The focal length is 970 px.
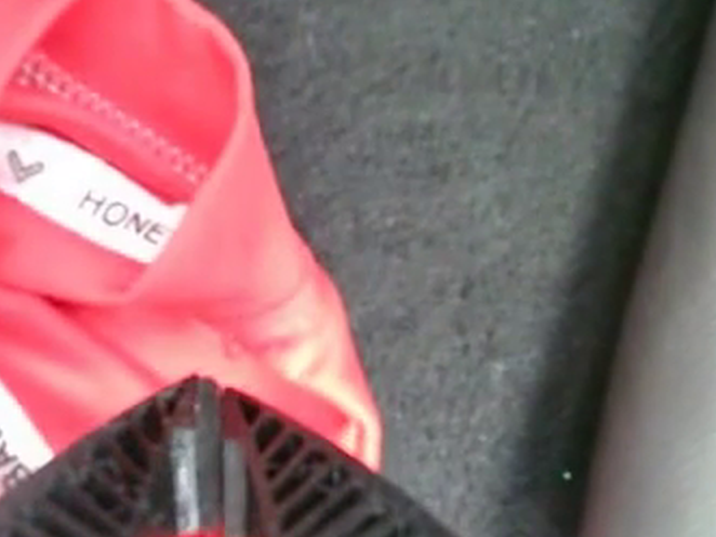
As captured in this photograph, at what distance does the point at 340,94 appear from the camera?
5.41 inches

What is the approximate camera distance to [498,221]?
0.144 meters

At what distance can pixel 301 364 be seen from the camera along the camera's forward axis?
0.141 meters

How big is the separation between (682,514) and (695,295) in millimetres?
28

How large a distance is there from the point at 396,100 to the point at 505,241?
0.086ft

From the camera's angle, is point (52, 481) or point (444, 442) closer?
point (52, 481)

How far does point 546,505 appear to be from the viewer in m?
0.155

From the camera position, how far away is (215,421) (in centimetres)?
12.7

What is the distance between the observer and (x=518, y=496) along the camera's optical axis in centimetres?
15.5

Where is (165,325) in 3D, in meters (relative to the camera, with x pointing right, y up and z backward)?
(-0.027, -0.008, -0.135)

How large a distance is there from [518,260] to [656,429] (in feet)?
0.100

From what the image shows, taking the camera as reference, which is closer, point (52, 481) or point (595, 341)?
point (52, 481)

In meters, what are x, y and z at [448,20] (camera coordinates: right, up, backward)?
(0.013, 0.034, -0.137)

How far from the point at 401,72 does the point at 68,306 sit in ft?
0.188

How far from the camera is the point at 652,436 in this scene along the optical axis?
0.132 metres

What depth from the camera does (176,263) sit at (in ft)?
0.428

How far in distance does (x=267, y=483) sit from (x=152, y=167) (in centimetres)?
4.7

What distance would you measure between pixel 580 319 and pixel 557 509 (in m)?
0.031

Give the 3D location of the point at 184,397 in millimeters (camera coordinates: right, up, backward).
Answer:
(-23, -17, -126)

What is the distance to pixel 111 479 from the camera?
4.23 inches
